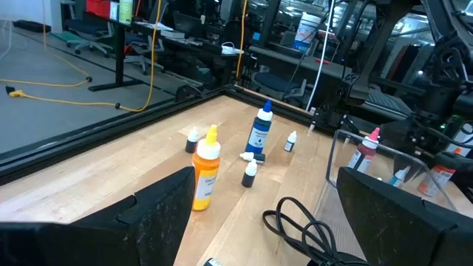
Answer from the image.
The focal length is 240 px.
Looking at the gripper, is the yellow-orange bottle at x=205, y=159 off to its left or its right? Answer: left
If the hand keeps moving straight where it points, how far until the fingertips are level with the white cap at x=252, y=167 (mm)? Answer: 259 mm
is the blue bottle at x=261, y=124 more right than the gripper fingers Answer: yes
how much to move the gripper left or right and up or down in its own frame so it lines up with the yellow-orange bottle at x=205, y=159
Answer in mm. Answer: 51 mm to the left, then 71 mm down
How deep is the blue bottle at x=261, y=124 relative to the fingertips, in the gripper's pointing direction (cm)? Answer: 33.4 cm
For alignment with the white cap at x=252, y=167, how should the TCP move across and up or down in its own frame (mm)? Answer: 11 mm to the right, then 129 mm down
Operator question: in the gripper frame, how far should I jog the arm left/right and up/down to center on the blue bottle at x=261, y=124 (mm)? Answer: 32 mm to the right, then 78 mm down
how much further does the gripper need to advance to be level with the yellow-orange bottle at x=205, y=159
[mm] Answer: 169 mm
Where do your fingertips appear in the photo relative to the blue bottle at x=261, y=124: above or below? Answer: below
